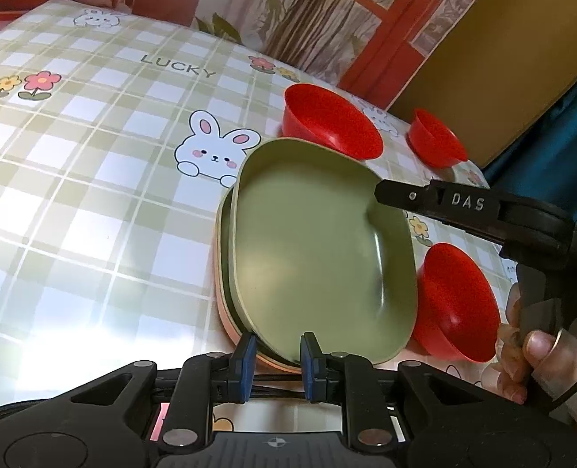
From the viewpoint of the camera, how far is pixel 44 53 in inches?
9.76

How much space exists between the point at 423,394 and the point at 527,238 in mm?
96

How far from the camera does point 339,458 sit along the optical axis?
0.173 ft

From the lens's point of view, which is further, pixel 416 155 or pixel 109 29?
pixel 416 155

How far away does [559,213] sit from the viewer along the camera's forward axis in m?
0.10

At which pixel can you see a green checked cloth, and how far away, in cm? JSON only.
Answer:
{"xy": [62, 183], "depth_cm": 18.7}

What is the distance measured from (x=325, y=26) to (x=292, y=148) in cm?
35.8

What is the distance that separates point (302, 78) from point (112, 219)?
34.8cm

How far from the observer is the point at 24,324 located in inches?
5.17

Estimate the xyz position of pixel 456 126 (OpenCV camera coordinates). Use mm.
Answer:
(322, -214, 565)

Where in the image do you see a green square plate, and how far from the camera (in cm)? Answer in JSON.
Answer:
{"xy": [314, 246], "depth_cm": 20.2}

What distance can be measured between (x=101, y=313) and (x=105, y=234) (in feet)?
0.17

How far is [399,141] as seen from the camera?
459mm

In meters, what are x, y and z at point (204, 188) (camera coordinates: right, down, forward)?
(-0.061, -0.034, 0.240)

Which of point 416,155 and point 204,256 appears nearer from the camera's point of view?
point 204,256

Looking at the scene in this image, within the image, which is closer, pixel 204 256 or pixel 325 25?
pixel 204 256

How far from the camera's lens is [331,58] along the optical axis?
1.588 feet

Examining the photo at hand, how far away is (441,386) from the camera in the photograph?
0.08 m

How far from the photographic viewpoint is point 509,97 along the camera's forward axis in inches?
19.28
